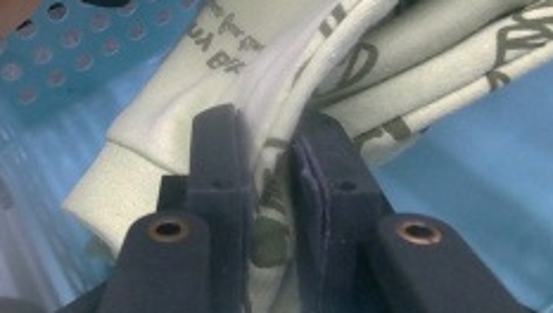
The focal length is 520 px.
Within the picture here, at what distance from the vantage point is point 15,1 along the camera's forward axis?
0.12 m

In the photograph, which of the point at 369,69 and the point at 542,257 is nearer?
the point at 369,69

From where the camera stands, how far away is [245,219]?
0.269 feet

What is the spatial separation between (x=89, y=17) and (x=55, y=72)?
0.098 ft

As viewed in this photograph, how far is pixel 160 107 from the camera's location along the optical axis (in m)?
0.15

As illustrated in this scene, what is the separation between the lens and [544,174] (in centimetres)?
21.2

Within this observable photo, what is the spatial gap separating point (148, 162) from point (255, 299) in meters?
0.06

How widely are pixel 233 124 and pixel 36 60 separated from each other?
0.490ft

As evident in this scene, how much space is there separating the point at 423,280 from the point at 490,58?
0.05 m

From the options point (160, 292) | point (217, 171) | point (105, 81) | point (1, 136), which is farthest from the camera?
point (105, 81)

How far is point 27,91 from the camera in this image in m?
0.22

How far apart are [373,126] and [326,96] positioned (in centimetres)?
1.2

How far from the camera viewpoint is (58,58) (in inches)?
8.69

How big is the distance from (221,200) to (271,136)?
20 millimetres

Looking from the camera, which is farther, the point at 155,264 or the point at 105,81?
the point at 105,81

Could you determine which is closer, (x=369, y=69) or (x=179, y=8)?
(x=369, y=69)

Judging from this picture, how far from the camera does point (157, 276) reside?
6.3 cm

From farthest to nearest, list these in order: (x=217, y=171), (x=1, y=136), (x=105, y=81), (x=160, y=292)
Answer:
(x=105, y=81), (x=1, y=136), (x=217, y=171), (x=160, y=292)

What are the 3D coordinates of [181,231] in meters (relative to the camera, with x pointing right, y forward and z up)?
(-0.013, 0.072, -0.010)

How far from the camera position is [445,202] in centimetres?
20.8

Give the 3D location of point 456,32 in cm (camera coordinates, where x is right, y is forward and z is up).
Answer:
(3.5, 10.3, 2.4)

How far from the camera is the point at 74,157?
0.743ft

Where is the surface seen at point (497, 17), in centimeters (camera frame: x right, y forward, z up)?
(4.2, 10.2, 2.7)
